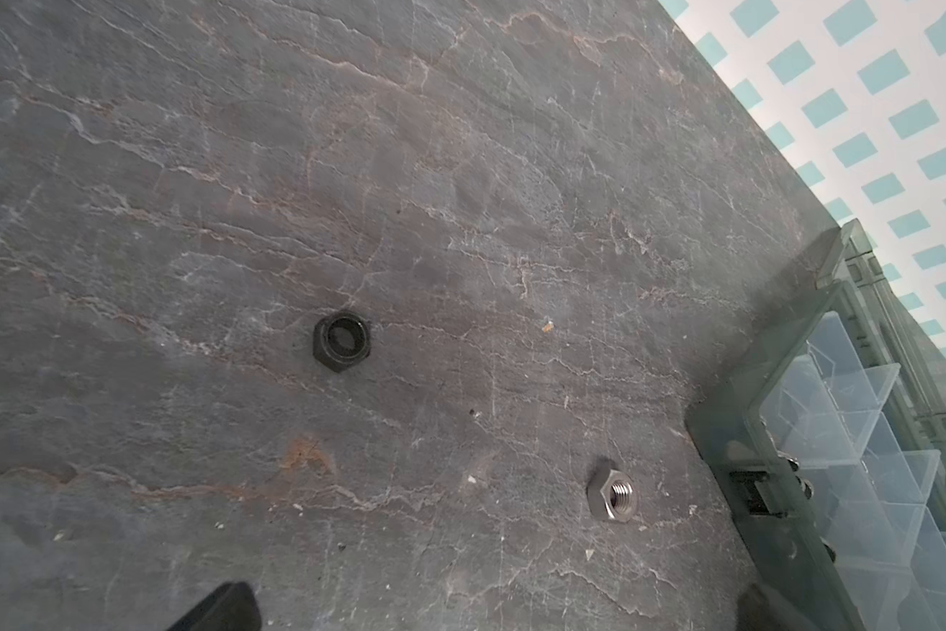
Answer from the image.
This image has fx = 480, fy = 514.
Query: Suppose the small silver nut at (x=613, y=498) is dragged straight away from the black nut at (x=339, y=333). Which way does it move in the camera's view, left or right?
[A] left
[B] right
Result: B
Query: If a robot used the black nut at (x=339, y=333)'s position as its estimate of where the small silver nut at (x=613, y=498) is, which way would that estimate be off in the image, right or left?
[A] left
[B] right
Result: A
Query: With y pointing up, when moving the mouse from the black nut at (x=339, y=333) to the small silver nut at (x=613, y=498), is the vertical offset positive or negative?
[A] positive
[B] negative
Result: B
